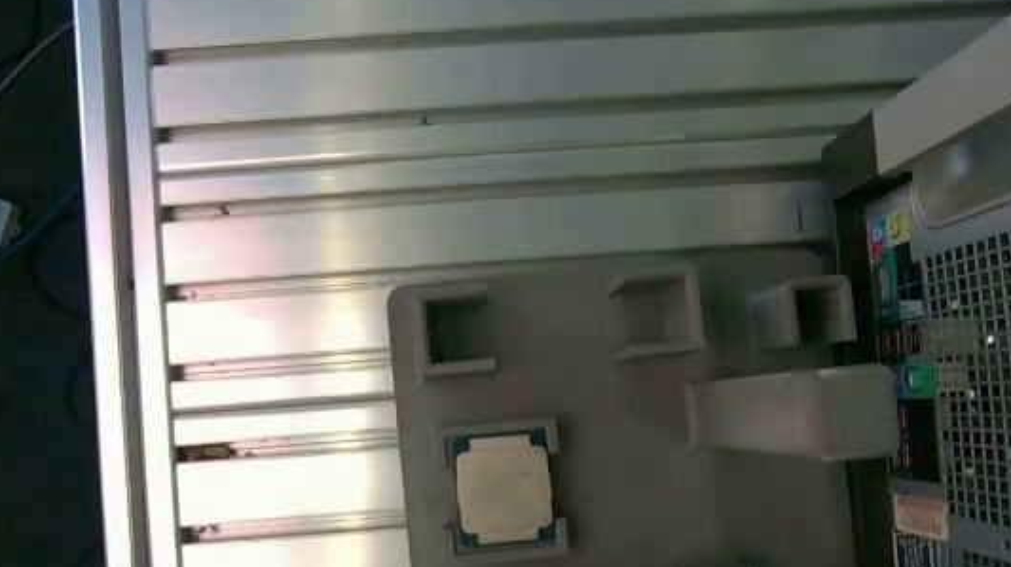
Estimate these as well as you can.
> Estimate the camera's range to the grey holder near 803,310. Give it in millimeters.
348 millimeters
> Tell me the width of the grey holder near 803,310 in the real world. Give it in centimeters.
4.3 centimeters
